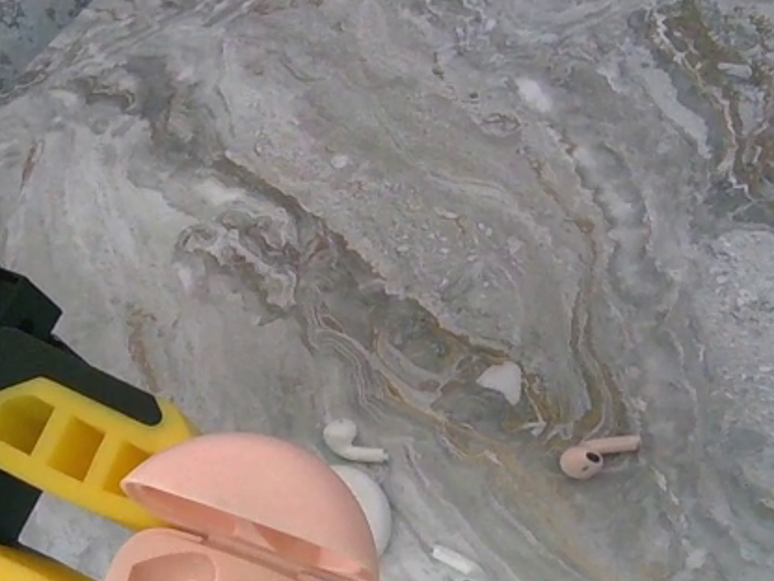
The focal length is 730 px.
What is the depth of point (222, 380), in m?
0.39
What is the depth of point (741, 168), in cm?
33.6
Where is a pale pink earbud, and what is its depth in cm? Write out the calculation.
Position in the image: (583, 460)
Edge pixels: (564, 470), (634, 435)
Size in pixels = √((634 - 564)² + (470 - 435)²) = 78 px
Physical size ≈ 3.3 cm
Depth = focal length × physical size / size in pixels = 730 × 3.3 / 78 = 30.9 cm
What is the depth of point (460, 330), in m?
0.35
